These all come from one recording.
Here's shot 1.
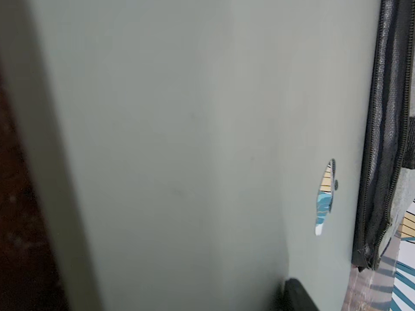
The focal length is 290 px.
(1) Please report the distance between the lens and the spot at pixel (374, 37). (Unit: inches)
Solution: About 7.2 in.
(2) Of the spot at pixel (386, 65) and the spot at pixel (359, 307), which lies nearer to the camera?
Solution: The spot at pixel (386, 65).
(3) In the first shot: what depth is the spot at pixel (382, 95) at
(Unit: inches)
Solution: About 7.9 in.
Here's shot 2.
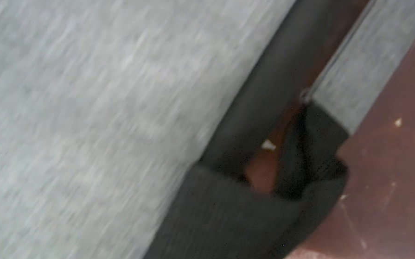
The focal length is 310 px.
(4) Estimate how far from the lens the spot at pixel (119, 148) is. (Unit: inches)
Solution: About 2.8 in.
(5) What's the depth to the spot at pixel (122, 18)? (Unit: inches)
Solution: About 2.7 in.
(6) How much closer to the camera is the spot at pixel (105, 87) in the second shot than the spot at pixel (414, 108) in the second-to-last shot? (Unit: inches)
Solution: 5.4 in.
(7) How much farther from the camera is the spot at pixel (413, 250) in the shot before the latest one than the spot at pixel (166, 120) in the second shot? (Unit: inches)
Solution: 21.7 in.
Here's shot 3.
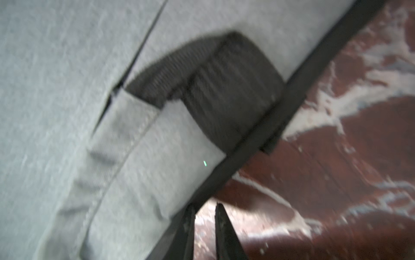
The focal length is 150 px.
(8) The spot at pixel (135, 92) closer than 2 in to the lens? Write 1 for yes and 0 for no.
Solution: 0
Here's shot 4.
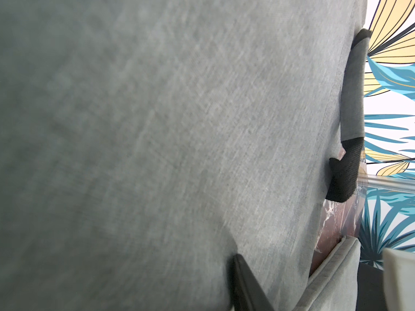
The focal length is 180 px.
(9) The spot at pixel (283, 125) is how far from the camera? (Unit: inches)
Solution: About 4.3 in.
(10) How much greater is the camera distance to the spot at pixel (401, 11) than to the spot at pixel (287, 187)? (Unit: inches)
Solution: About 7.6 in.
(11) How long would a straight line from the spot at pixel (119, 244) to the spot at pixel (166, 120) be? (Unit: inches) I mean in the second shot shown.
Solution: About 1.2 in.
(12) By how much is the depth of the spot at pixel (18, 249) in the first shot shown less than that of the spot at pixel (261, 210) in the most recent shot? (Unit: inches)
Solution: 1.4 in.
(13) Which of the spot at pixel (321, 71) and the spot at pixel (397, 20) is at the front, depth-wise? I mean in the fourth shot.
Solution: The spot at pixel (321, 71).
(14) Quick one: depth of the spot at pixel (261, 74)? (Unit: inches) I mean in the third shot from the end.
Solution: About 2.8 in.
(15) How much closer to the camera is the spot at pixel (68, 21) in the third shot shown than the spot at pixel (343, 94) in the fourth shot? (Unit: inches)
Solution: 5.6 in.
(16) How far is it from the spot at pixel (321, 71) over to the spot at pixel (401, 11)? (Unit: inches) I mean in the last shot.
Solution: About 13.2 in.
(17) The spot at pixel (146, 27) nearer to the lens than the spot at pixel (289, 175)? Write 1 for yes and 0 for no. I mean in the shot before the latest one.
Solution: 1
